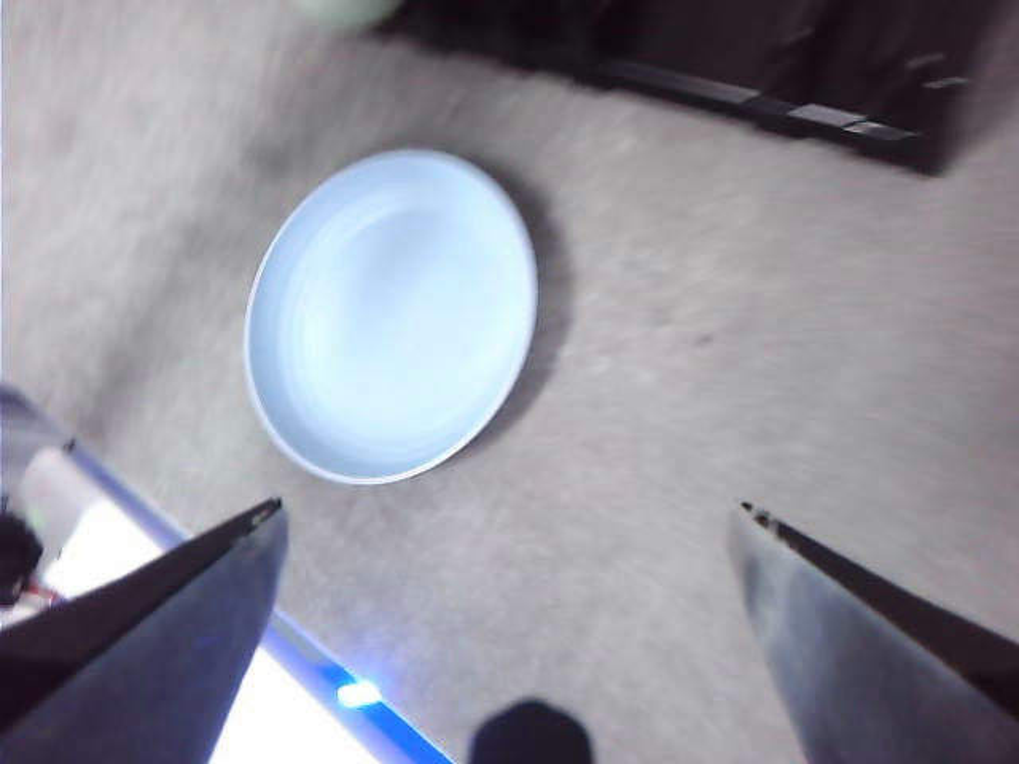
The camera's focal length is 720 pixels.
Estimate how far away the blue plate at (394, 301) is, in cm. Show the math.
Physical size ~ 20.0 cm
Opposite edges: (313, 472), (467, 163)
Size in the image = sqrt((467 - 313)**2 + (472 - 163)**2) = 345 px
Depth = focal length * physical size / size in the image = 720 * 20.0 / 345 = 41.7 cm
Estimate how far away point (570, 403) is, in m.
0.388
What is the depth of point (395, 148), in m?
0.472
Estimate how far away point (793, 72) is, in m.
0.336
